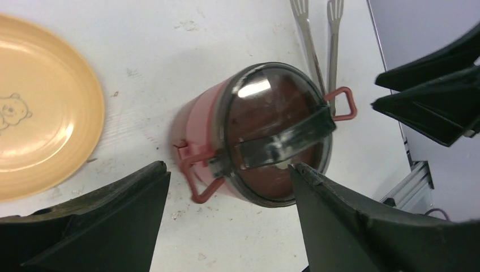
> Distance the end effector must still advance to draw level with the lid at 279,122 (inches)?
3.1 in
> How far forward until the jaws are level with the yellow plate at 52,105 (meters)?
0.133 m
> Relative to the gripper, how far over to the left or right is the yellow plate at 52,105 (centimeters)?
22.2 cm to the left
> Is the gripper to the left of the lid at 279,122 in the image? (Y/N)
Y
